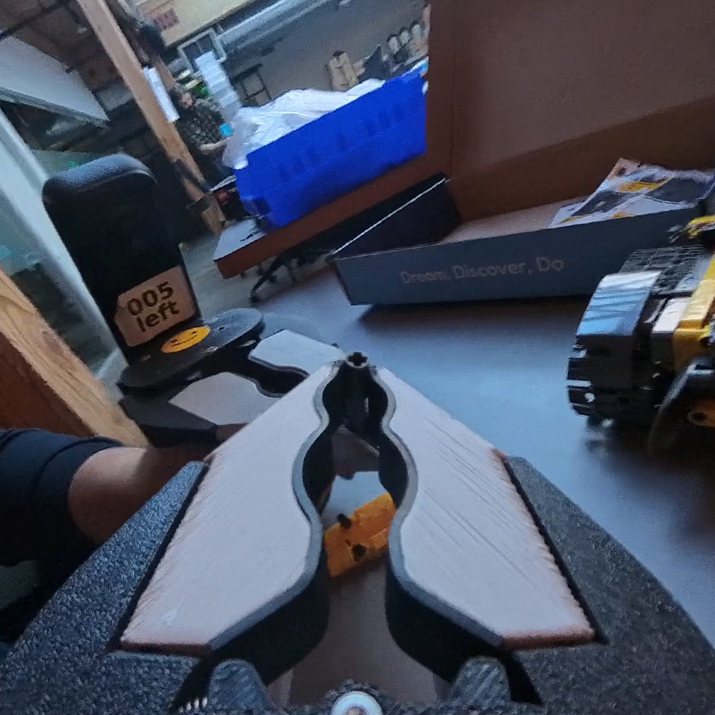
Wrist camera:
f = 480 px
[INFO] the point at x=580, y=500 depth value: 21.6 cm
[INFO] the point at x=118, y=221 depth value: 21.6 cm
[INFO] the point at x=477, y=280 depth value: 40.7 cm
